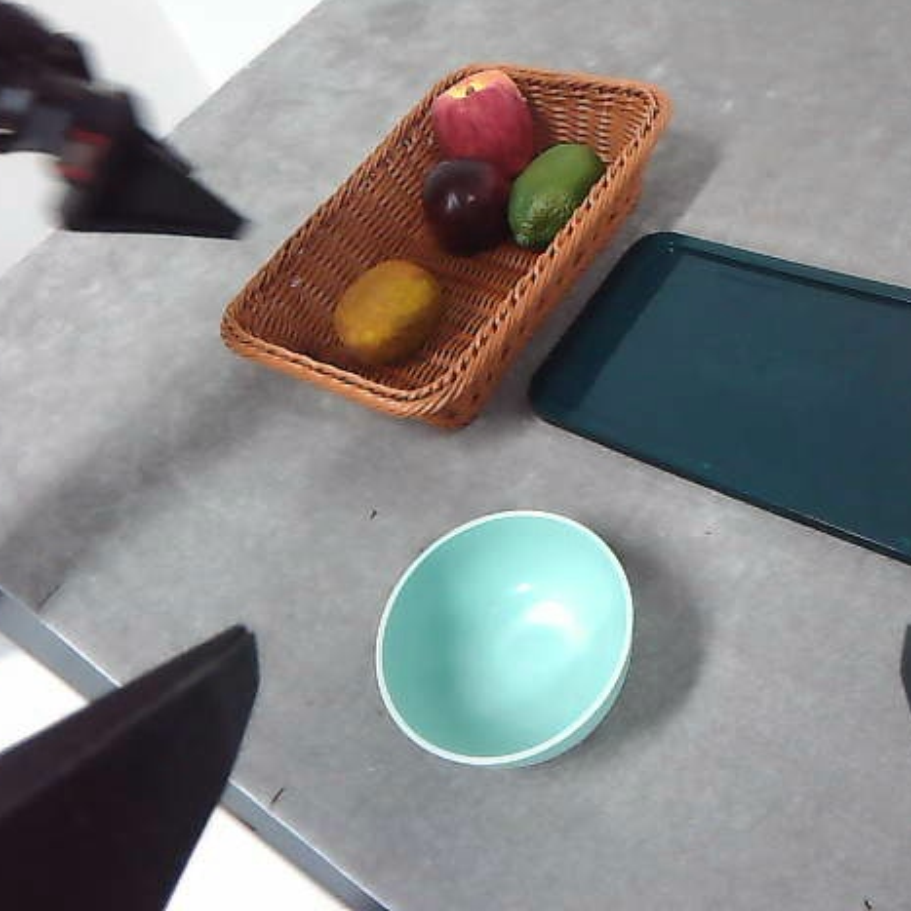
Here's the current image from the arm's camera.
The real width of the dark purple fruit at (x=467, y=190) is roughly 5.4 cm.
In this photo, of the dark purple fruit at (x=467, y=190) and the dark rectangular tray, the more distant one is the dark purple fruit.
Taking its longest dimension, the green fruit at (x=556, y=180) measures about 7.7 cm.
